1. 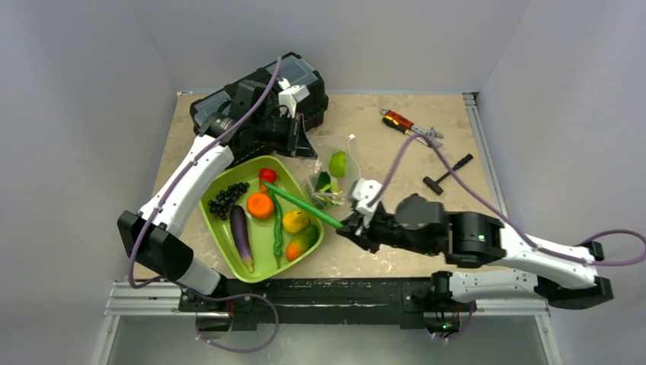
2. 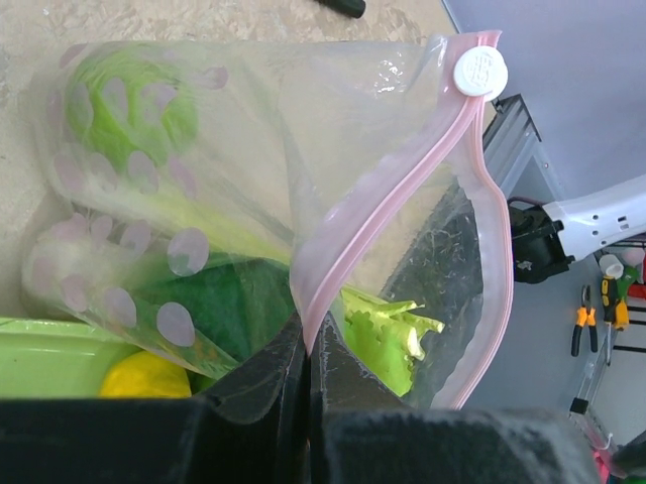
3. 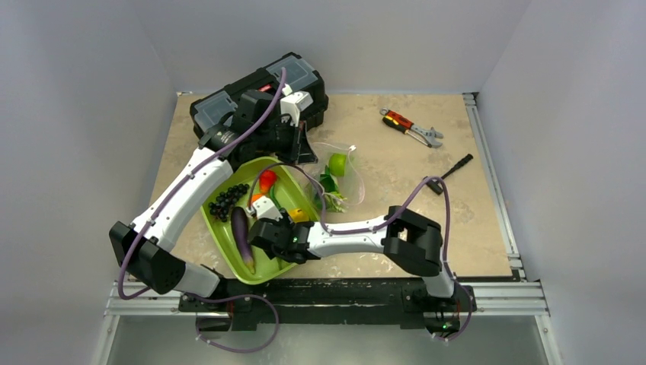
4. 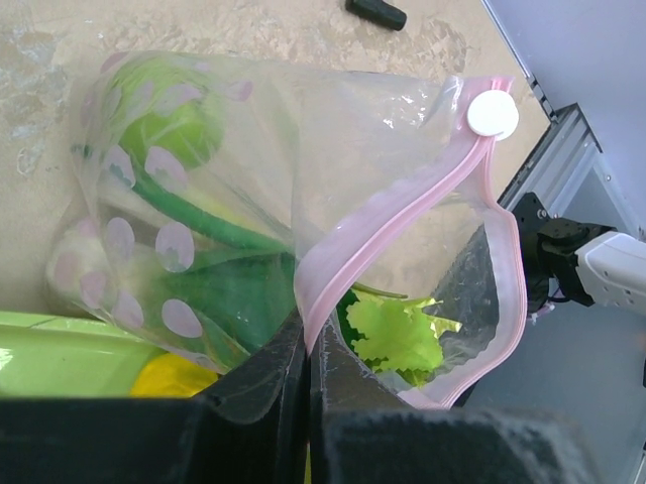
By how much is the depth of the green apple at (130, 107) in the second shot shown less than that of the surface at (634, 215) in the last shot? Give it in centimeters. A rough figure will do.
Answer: 48 centimeters
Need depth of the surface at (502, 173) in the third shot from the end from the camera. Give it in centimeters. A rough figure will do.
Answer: 70 centimeters
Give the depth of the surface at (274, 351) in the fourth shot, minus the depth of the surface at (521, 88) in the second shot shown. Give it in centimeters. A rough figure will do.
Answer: -61 centimeters
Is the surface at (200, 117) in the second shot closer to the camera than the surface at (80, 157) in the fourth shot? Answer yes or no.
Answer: Yes
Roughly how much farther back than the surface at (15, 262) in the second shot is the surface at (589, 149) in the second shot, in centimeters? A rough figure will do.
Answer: 39 centimeters
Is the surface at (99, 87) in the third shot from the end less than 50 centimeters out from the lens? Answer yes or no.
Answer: Yes
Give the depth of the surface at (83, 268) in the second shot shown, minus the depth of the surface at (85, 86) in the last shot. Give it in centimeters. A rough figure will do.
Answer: -7 centimeters
